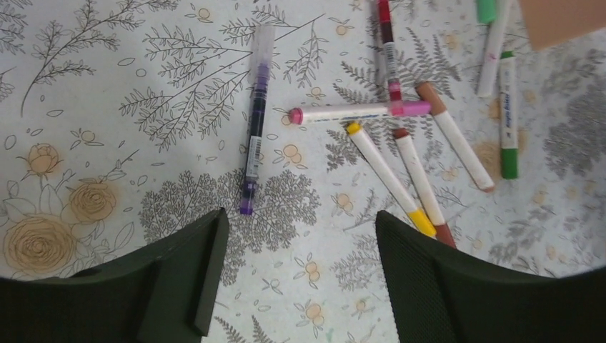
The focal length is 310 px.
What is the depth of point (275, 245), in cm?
24.2
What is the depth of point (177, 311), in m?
0.09
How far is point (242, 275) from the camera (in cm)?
23.5
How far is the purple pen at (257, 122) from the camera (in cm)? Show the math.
True size: about 14.2 cm
Endpoints: (249, 214), (266, 25)
Size in the image = sqrt((266 - 249)^2 + (214 - 25)^2) = 190 px
Depth = focal length * true size / size in the image = 310 * 14.2 / 190 = 23.2 cm
